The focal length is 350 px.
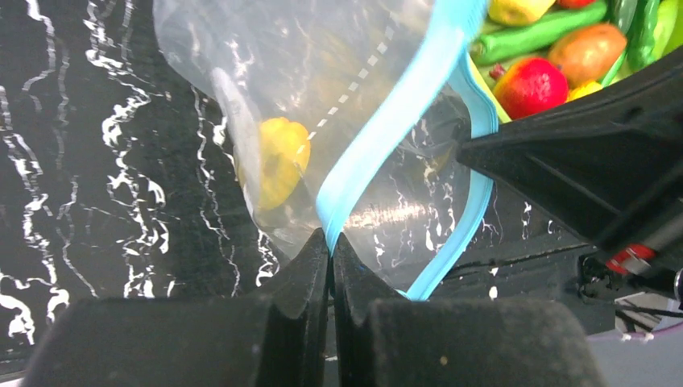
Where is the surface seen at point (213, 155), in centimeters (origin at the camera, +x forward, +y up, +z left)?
(37.3, 4.5, 13.0)

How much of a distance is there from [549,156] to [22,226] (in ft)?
1.51

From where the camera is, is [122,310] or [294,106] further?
[294,106]

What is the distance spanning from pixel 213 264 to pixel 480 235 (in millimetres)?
323

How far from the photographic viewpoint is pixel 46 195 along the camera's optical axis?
349mm

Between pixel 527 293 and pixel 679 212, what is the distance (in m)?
0.38

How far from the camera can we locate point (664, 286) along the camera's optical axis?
444 mm

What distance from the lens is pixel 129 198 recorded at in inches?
14.27

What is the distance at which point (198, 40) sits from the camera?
13.95 inches

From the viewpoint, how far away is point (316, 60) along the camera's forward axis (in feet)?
1.23

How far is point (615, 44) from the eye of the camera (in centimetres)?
37.0

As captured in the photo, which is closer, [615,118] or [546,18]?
[615,118]

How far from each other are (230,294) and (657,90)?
0.39 meters

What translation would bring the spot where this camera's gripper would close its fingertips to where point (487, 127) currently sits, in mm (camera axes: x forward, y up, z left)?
(34, 54, -83)

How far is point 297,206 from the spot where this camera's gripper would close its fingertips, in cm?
22.3

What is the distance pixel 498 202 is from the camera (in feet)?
1.43

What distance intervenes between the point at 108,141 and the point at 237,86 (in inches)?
5.62

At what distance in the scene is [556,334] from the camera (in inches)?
1.22

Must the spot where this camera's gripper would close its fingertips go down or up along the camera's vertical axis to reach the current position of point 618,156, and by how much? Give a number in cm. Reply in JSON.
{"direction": "up", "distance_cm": 3.5}

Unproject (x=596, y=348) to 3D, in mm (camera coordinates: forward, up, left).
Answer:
(487, -215, -371)

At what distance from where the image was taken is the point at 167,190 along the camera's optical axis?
36.8cm

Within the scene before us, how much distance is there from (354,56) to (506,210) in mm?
266

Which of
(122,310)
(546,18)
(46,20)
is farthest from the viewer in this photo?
(546,18)

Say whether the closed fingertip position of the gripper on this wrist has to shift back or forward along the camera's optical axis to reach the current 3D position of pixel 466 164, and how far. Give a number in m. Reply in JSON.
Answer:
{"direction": "forward", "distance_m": 0.046}

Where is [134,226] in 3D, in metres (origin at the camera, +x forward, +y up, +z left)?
(0.367, -0.032, 0.212)

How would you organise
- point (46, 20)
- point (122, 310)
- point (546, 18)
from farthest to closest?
point (546, 18)
point (46, 20)
point (122, 310)
